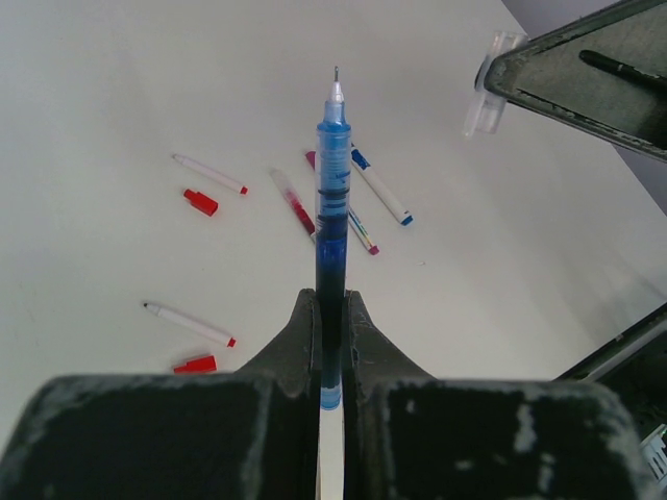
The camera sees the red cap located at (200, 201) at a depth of 40.2 centimeters.
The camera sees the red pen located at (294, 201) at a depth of 44.0 centimeters.
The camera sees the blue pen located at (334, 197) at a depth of 11.1 centimeters.
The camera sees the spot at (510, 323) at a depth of 45.9 centimeters.
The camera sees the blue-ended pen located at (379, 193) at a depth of 47.5 centimeters.
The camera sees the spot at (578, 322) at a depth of 48.9 centimeters.
